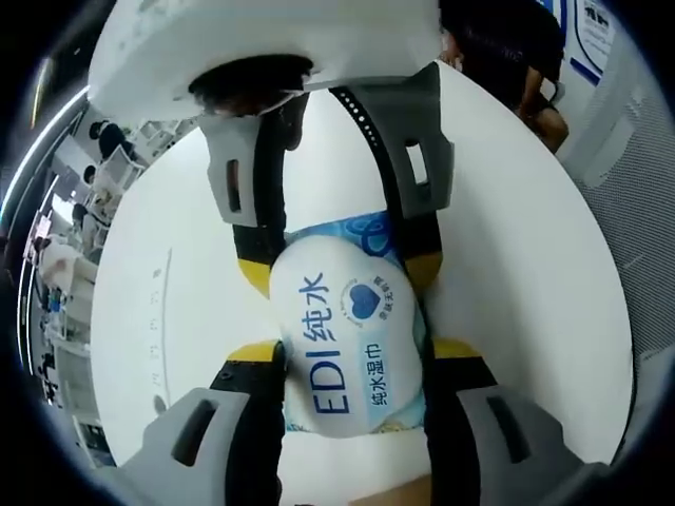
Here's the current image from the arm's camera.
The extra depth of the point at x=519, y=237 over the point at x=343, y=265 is 0.054 meters.
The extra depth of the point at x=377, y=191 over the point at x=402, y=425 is 0.136 meters.
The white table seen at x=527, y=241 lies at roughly 0.153 meters from the camera.
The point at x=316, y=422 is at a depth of 0.079 meters.
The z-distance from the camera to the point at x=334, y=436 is 0.074 meters.
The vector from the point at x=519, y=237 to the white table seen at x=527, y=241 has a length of 0.010 meters.
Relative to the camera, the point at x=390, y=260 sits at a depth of 0.109 meters.
